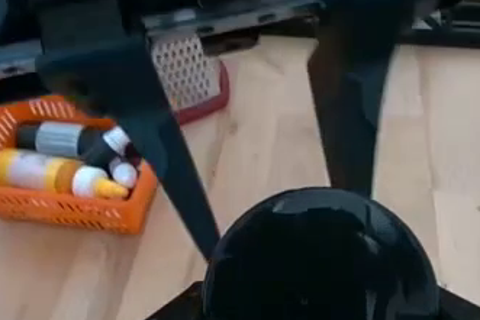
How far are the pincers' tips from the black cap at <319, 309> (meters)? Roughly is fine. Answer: 0.02 m
